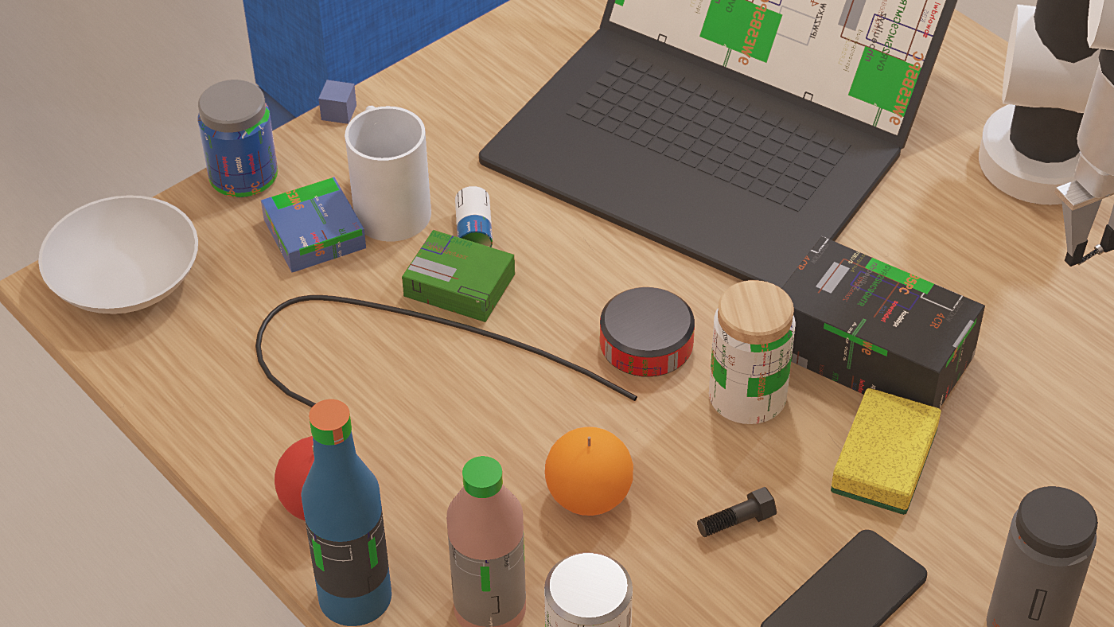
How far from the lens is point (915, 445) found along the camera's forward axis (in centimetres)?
171.5

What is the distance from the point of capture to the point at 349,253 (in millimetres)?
1913

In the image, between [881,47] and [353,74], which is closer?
[881,47]

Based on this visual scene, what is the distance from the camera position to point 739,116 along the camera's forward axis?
2.023m

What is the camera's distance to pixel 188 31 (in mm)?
3270

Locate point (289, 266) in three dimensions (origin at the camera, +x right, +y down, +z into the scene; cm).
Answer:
(-25.2, -4.4, 189.9)

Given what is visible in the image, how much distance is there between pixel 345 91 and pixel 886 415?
25.73 inches

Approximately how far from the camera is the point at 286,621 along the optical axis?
249.8 centimetres

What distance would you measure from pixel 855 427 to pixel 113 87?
179.3 centimetres

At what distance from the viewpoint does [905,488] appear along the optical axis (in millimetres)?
1685

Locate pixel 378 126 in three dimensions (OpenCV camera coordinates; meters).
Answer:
(-0.169, -0.177, 1.911)

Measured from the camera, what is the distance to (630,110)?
2.030 metres

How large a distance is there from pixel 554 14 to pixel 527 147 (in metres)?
0.223

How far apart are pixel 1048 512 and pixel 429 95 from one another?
832 millimetres

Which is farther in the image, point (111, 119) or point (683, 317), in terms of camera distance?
point (111, 119)

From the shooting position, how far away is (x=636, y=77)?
2063 millimetres

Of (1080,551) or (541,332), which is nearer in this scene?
(1080,551)
